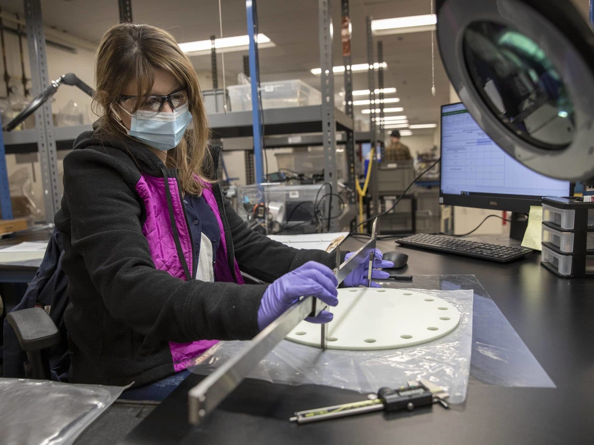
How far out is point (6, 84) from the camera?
13.3 feet

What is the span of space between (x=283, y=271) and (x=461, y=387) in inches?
22.8

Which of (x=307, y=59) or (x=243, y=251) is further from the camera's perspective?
(x=307, y=59)

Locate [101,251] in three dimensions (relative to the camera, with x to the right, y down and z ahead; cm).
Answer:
(-31, 5, 70)

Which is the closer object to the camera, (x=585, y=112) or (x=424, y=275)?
(x=585, y=112)

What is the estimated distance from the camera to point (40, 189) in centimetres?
462

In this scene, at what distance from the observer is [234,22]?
4312 mm

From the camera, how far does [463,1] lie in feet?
1.35

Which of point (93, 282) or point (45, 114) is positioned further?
point (45, 114)

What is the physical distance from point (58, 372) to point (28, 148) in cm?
230

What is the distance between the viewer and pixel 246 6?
74.6 inches

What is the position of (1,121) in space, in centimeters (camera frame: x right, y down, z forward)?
(-170, -59, 256)

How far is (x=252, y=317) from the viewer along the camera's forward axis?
0.58 metres

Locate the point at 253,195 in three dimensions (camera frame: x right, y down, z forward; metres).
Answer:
(-0.19, -0.12, 1.94)

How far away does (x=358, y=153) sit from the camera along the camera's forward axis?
5.92 m

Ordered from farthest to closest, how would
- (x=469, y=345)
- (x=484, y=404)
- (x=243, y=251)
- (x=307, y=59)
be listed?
(x=307, y=59), (x=243, y=251), (x=469, y=345), (x=484, y=404)

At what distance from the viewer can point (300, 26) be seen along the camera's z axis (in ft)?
14.7

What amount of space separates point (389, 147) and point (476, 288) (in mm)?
5923

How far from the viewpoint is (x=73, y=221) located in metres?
0.76

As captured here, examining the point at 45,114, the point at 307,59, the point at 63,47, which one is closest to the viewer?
the point at 45,114

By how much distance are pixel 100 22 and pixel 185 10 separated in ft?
3.31

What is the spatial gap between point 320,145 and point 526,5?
3.38 metres

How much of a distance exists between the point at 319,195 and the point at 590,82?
1.74 meters
